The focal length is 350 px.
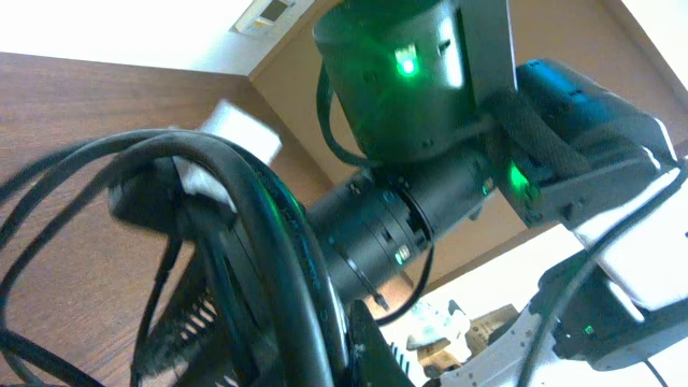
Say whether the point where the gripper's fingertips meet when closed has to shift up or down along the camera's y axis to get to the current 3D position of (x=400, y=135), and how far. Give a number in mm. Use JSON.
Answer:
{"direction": "up", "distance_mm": 59}

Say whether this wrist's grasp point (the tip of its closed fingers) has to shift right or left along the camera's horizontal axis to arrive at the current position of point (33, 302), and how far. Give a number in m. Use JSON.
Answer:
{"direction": "left", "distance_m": 0.285}

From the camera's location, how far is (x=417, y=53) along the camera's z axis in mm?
125

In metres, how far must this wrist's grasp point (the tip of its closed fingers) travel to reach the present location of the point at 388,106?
0.084

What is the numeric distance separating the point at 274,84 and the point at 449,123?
952 millimetres

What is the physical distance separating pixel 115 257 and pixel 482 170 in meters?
0.411

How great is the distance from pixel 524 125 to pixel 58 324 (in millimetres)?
413

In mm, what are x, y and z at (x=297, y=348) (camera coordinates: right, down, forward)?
(-8, 25, 56)

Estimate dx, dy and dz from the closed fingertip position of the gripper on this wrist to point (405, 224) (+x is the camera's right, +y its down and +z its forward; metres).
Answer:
(0.030, -0.019, 0.073)

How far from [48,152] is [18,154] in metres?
0.031

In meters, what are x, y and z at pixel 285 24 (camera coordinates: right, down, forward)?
(-0.159, -0.453, 0.925)

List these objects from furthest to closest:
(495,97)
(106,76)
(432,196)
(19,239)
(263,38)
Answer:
(263,38) → (106,76) → (19,239) → (432,196) → (495,97)

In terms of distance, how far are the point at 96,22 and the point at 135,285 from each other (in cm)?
40.5

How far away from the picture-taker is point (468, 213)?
183 millimetres

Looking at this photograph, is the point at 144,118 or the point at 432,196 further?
the point at 144,118

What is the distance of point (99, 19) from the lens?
0.520 m

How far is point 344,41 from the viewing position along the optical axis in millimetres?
129

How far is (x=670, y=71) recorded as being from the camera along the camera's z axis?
0.740 metres

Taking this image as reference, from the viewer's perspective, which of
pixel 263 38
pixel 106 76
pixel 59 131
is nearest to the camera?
pixel 59 131

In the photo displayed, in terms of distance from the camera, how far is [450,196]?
6.81 inches

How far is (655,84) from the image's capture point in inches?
29.54

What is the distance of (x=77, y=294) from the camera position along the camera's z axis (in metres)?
0.348

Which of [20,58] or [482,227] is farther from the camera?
[482,227]

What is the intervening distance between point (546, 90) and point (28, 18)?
1.979ft

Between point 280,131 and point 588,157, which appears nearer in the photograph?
point 588,157

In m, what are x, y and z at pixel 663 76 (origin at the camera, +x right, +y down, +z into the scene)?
(0.685, -0.252, 0.743)

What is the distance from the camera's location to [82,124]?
474 mm
